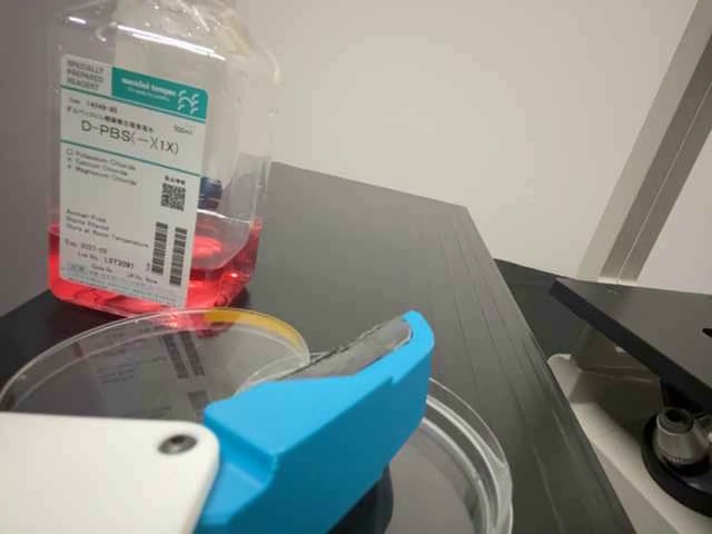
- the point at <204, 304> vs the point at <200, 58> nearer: the point at <200, 58>
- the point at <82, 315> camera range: 19.0 cm
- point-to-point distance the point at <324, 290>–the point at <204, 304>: 7.2 cm
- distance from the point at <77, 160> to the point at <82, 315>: 6.0 cm
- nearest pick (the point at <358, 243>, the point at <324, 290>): the point at <324, 290>
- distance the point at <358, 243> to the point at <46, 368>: 20.3 cm
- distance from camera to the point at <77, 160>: 17.3 cm
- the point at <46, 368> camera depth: 15.4 cm
